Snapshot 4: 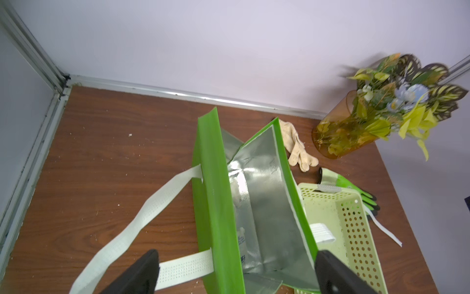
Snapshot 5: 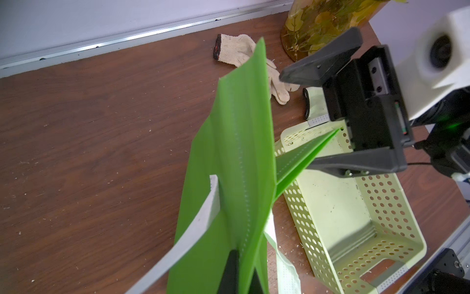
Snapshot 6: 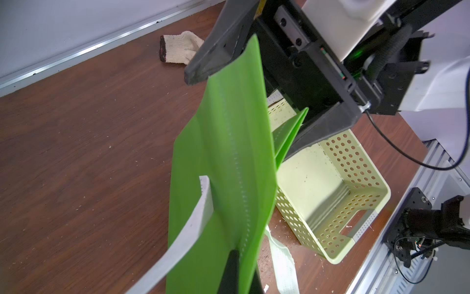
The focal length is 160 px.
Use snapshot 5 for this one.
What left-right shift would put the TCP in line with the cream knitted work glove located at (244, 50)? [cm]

Around 2.2 cm to the right.

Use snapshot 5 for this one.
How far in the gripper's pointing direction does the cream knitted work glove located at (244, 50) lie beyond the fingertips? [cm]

Roughly 38.9 cm.

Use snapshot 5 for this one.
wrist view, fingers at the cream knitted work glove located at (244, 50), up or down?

Up, as the camera sees it.

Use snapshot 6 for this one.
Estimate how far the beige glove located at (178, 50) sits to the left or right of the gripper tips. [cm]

It comes to 13.0 cm to the left.

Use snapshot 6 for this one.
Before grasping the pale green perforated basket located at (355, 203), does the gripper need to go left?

No.

